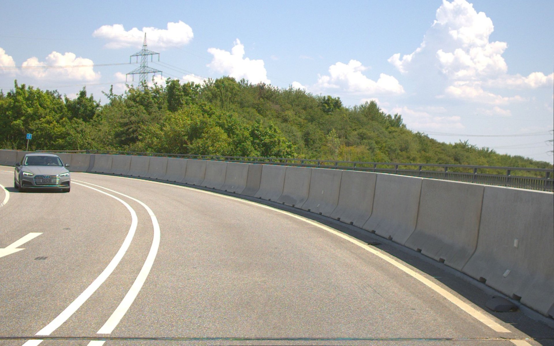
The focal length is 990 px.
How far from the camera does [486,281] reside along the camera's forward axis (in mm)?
11621

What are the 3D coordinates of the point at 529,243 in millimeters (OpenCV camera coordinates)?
(2742, 793, 10643)

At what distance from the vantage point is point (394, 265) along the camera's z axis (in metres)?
14.4

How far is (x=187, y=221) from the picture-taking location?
74.4ft

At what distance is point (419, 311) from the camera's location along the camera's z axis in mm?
10241

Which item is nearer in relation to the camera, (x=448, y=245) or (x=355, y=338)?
(x=355, y=338)

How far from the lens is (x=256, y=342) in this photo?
829 centimetres

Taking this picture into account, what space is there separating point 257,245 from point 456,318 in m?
7.60

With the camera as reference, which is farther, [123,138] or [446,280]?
[123,138]

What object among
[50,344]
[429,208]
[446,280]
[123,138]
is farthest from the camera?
[123,138]

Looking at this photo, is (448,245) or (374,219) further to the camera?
(374,219)

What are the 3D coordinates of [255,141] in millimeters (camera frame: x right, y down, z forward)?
(-1240, -1756, 62182)

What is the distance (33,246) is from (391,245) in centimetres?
613

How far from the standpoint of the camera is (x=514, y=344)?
27.5ft

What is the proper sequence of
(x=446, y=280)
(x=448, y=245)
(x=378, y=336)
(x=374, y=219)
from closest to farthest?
1. (x=378, y=336)
2. (x=446, y=280)
3. (x=448, y=245)
4. (x=374, y=219)

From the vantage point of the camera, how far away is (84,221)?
2190cm

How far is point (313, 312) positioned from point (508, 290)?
2.33 meters

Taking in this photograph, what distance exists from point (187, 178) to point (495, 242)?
3482 cm

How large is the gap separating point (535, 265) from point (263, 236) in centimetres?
912

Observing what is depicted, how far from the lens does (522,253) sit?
10909 millimetres

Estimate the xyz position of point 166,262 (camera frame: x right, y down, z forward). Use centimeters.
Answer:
(-156, 132, 1414)

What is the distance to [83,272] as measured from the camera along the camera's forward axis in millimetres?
12860

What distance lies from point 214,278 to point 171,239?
5.49 meters
